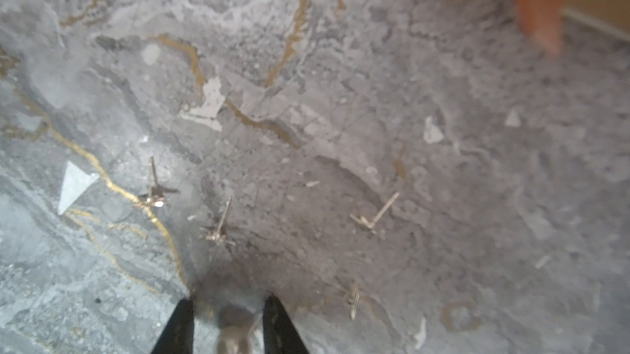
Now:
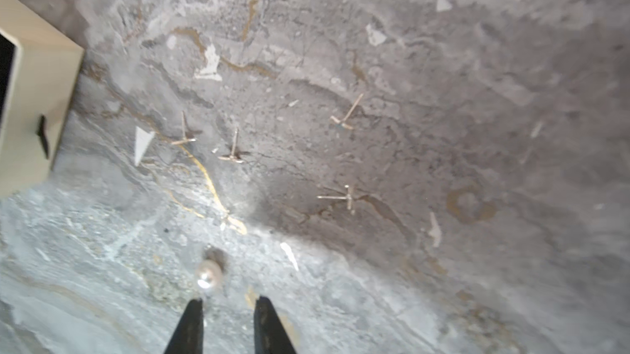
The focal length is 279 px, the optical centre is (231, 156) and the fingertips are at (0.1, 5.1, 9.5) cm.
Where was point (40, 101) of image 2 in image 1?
out of view
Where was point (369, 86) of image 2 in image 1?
[407, 186]
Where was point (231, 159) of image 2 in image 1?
[213, 232]
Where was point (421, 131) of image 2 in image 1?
[442, 243]
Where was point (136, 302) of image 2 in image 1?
out of view
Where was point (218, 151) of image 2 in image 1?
[195, 219]
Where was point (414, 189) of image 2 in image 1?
[415, 296]
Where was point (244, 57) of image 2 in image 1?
[261, 110]
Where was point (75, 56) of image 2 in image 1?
out of view
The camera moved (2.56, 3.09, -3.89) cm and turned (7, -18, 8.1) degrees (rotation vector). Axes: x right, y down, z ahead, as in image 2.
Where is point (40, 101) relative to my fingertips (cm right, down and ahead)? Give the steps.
Match in image 1: out of view, so can't triangulate
Depth by eye ≈ 12.2 cm
Right of the camera = (x - centre x) · depth / focal length = (40 - 231) · 12.2 / 279 = -8.4 cm
Down from the camera = (y - centre y) · depth / focal length = (101 - 156) · 12.2 / 279 = -2.4 cm
Offset = (right, down, depth) - fingertips = (-8.4, -2.4, 12.2) - (0.1, 5.1, 9.5) = (-8.5, -7.5, 2.7) cm
Would the fingertips close on that exact spot? no
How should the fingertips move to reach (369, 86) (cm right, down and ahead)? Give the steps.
Match in image 1: (407, 186)
Lens distortion: small
Corrected for the turn = (407, 186) rotated by (-7, 18, -8.1) degrees = (579, 195)
Disparity in x = 579 - 369 = 210 px
Pixels from centre = 579 - 231 = 348 px
Depth = (focal length · move right - pixels from centre · move ahead) / disparity = (279 · 2.56 - 348 · (-3.89)) / 210 = (714.24 - (-1353.72)) / 210 = 2067.96 / 210 = 9.8 cm
Right of the camera ≈ 4.9 cm
Down from the camera ≈ -2.3 cm
Offset = (right, down, depth) - fingertips = (4.9, -2.3, 9.8) - (0.1, 5.1, 9.5) = (4.8, -7.4, 0.3) cm
Would the fingertips close on that exact spot? no
